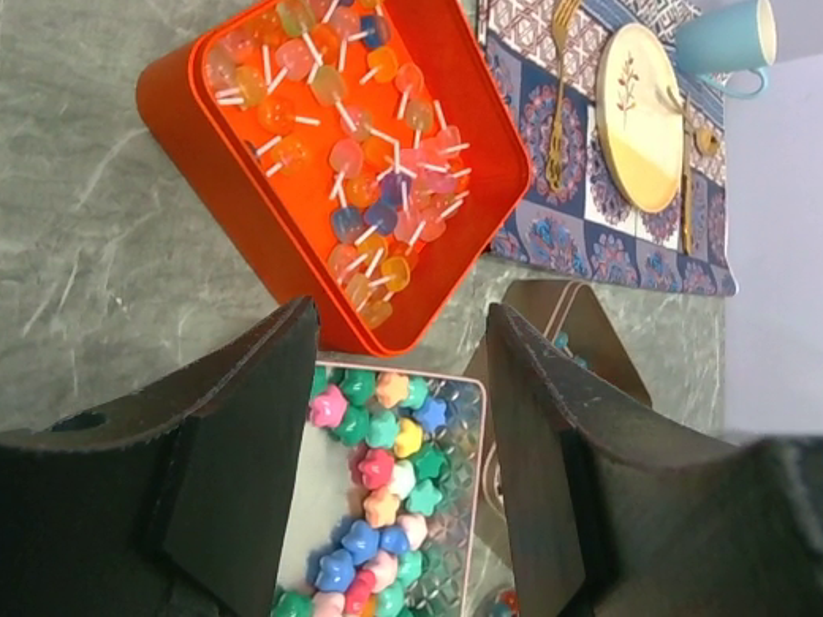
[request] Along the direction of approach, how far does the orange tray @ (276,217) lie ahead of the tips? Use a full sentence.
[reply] For the fingertips to be even with the orange tray @ (276,217), the arm must advance 0.103m.
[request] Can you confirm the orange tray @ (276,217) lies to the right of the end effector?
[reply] No.
